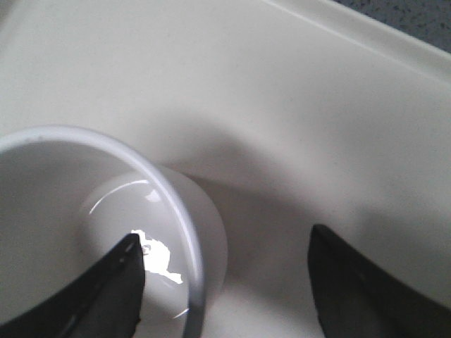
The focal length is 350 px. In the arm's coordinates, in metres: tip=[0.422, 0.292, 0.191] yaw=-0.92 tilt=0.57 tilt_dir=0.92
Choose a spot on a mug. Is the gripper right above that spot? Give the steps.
Mug: pixel (169, 190)
Going straight down, the gripper lands at: (251, 245)
Gap right in the picture ≈ -0.014 m
Gap up in the picture ≈ 0.021 m
Picture right, in the arm's axes = (cos(yaw), sin(yaw)) = (cos(-0.92), sin(-0.92)) = (0.606, -0.796)
Picture up, in the arm's axes = (-sin(yaw), cos(yaw)) = (0.796, 0.606)
Move = gap right × picture right + gap up × picture up = -0.014 × (0.606, -0.796) + 0.021 × (0.796, 0.606) = (0.008, 0.024) m
Target = tip + move = (0.422, 0.292) + (0.008, 0.024) = (0.430, 0.316) m
Distance to move = √(0.008² + 0.024²) = 0.025 m
Lined up (within 0.02 m)? 0.025 ≥ 0.02, so no
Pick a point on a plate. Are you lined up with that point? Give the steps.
Plate: pixel (281, 85)
Going straight down, the gripper lands at: (251, 245)
Gap right in the picture ≈ 0.019 m
Gap up in the picture ≈ 0.082 m
Picture right, in the arm's axes = (cos(yaw), sin(yaw)) = (cos(-0.92), sin(-0.92)) = (0.606, -0.796)
Picture up, in the arm's axes = (-sin(yaw), cos(yaw)) = (0.796, 0.606)
Move = gap right × picture right + gap up × picture up = 0.019 × (0.606, -0.796) + 0.082 × (0.796, 0.606) = (0.077, 0.035) m
Target = tip + move = (0.422, 0.292) + (0.077, 0.035) = (0.499, 0.327) m
Distance to move = √(0.077² + 0.035²) = 0.085 m
Lined up (within 0.02 m)? 0.085 ≥ 0.02, so no
